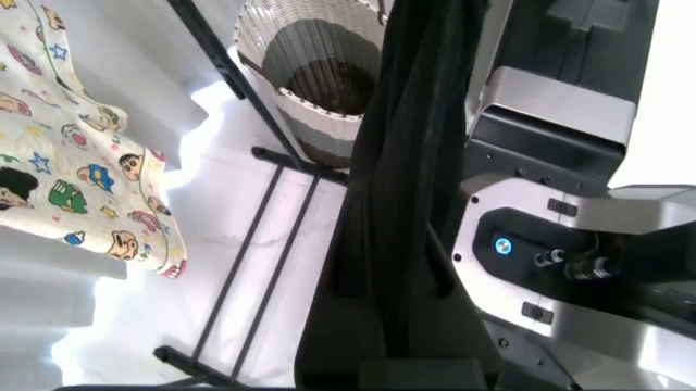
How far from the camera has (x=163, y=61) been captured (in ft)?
3.617

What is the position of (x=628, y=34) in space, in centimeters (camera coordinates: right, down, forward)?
(31.2, -18.5, 39.4)

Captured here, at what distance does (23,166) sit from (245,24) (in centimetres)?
67.9

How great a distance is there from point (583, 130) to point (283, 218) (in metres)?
0.925

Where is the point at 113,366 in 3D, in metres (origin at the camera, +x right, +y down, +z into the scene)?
(-0.704, 0.503, 1.050)

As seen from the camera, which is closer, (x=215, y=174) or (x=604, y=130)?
(x=604, y=130)

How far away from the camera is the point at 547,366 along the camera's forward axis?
0.332 metres

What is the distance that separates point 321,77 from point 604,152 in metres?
0.995

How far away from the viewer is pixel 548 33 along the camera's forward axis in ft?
1.296

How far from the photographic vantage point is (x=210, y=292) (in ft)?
3.607

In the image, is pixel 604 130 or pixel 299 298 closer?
pixel 604 130

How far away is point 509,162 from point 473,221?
88mm

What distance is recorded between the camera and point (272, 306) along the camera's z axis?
106.3 cm

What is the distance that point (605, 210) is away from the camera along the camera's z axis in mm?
342

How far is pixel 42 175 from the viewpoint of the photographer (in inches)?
15.66

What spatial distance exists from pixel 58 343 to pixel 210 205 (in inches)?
24.15

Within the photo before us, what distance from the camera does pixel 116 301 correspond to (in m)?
1.112

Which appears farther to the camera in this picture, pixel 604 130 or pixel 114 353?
pixel 114 353

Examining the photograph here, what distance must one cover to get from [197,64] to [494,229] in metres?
1.192

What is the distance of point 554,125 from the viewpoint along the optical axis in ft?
1.202

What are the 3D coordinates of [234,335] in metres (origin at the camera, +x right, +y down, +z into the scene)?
(-0.339, 0.405, 1.049)
